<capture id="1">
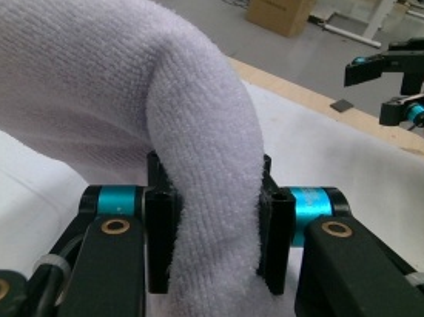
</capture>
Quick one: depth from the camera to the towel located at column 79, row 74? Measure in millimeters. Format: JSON {"estimate_mm": 81}
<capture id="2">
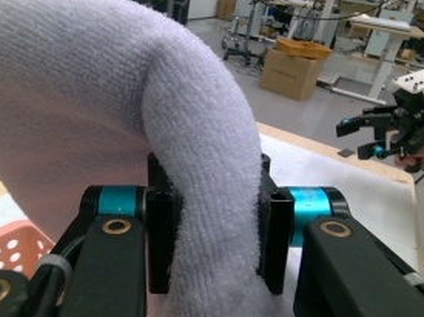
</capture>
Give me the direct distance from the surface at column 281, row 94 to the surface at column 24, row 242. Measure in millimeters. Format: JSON {"estimate_mm": 2948}
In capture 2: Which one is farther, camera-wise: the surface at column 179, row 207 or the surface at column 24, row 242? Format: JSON {"estimate": "surface at column 24, row 242"}
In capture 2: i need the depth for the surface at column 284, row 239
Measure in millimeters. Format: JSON {"estimate_mm": 81}
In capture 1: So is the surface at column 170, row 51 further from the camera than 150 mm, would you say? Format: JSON {"estimate": false}
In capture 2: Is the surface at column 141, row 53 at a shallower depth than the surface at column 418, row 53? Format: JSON {"estimate": true}
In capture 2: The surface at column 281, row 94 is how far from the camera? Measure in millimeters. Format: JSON {"estimate_mm": 3051}
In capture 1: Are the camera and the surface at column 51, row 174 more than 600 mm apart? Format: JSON {"estimate": false}
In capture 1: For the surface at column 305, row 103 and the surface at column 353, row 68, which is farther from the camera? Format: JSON {"estimate": "surface at column 305, row 103"}
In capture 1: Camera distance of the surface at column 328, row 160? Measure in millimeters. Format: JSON {"estimate_mm": 389}
